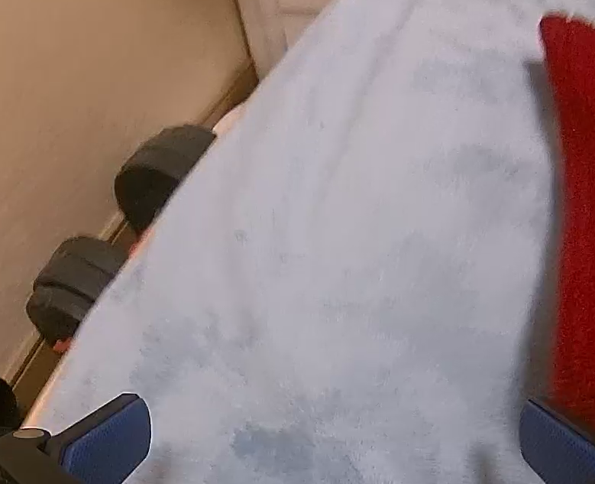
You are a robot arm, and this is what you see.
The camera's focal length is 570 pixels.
Q: the light blue bed cover at x=355, y=226 further than 0.11 m from cam
True or false?
A: true
Q: From this vantage point, how far off is point x=183, y=51?
A: 0.92 m
Q: I'm trying to figure out if point x=590, y=168 or point x=487, y=186 is closer to the camera. Which?
A: point x=590, y=168
Q: Estimate the distance between the camera and point x=187, y=419.
A: 0.20 m
Q: What's the range from the camera to point x=95, y=352?
A: 0.23 m
Q: Quick one: depth of point x=14, y=95?
A: 0.64 m
Q: Say the depth of point x=258, y=228.
A: 0.27 m
